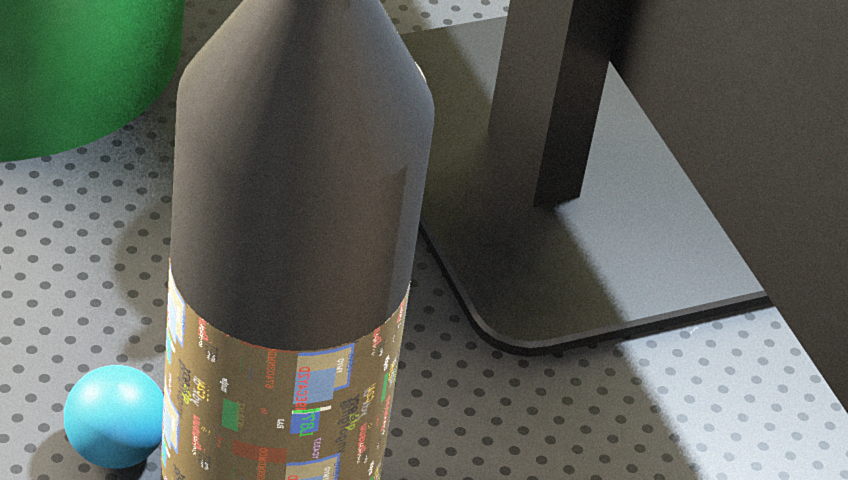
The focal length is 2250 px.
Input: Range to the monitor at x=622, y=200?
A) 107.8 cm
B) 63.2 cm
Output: A
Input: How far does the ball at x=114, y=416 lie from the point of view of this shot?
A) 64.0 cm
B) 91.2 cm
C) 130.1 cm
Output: B
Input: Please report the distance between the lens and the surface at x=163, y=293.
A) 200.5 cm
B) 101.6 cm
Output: B
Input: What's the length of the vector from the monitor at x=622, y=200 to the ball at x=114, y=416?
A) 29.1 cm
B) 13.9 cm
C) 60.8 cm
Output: A
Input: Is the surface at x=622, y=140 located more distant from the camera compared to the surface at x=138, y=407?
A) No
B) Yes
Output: B
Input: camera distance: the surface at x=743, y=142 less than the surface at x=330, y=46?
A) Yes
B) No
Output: B
